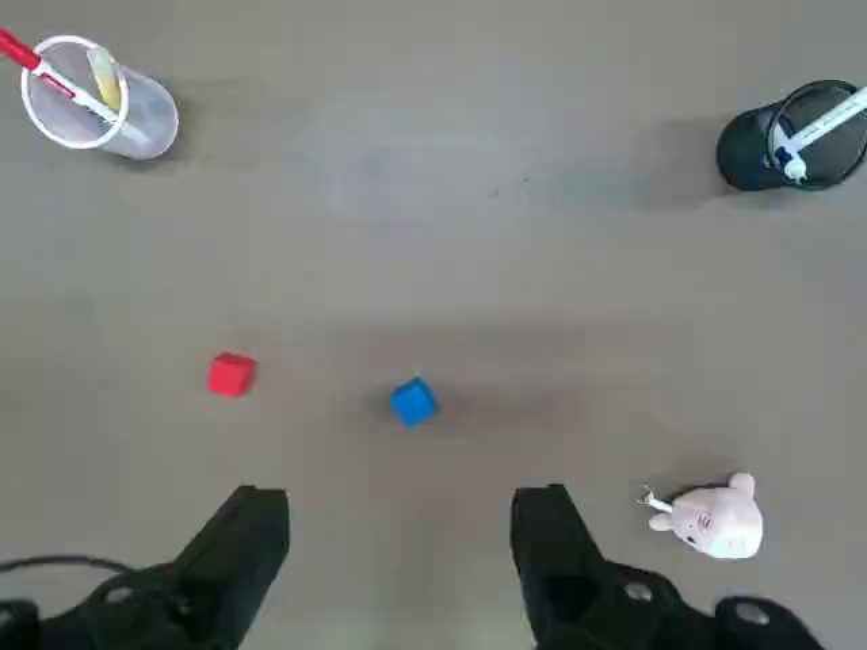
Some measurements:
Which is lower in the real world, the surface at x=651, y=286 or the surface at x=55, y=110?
the surface at x=651, y=286
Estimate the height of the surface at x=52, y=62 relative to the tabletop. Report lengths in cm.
roughly 6.9 cm
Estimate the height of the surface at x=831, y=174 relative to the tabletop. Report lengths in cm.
roughly 8.7 cm
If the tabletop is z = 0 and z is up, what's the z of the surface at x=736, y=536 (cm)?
roughly 5.1 cm
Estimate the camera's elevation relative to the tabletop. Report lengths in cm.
roughly 57.2 cm
